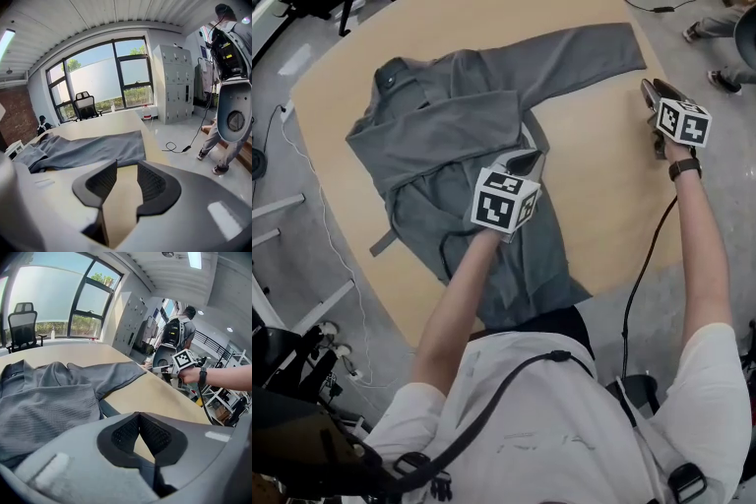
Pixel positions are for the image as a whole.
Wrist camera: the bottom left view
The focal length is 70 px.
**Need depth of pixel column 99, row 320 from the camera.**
1.81 meters

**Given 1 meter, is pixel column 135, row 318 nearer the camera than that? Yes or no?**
no

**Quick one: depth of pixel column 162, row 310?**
2.95 meters

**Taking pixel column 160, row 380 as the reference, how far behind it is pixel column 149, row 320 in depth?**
1.89 meters

